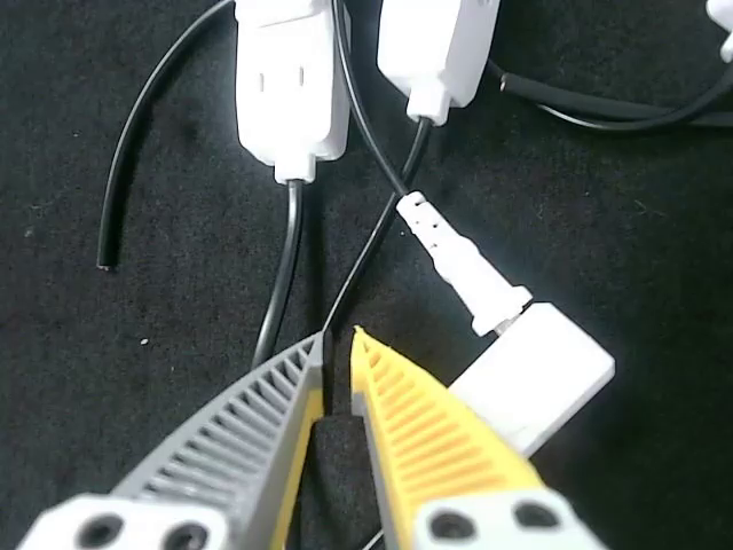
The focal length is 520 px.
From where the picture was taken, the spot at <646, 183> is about 137 mm away.
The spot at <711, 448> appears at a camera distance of 123 mm.
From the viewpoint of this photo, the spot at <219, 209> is 168 mm away.
